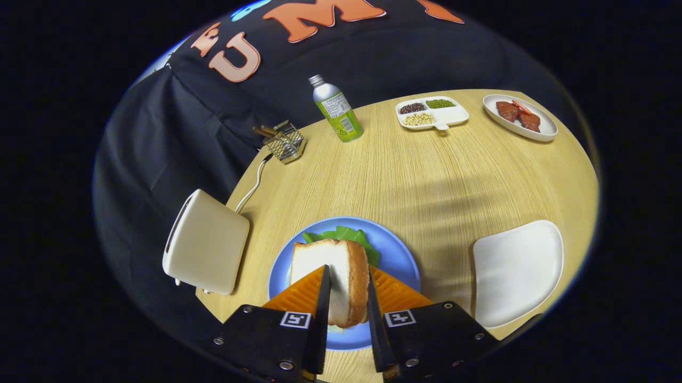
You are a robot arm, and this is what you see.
[request] Does the camera see the spot at column 221, row 225 at a greater distance than the spot at column 222, row 157? True or false?
[reply] False
[request] How far is the spot at column 290, row 131 from me, looking through this camera? (Unit: mm) Answer in a sentence.
[reply] That's 452 mm.
[request] I'm trying to figure out how much farther back the spot at column 476, row 158 is than the spot at column 480, row 206. Any idea? (Unit: mm) Tell me briefly.
[reply] Approximately 36 mm.
[request] Is the spot at column 352, row 229 in front of the spot at column 246, row 222, as seen from the camera? True or false?
[reply] True
[request] In the actual world, the spot at column 222, row 157 is how far from the spot at column 290, row 131? (Unit: mm) Answer in a sentence.
[reply] It's about 710 mm.
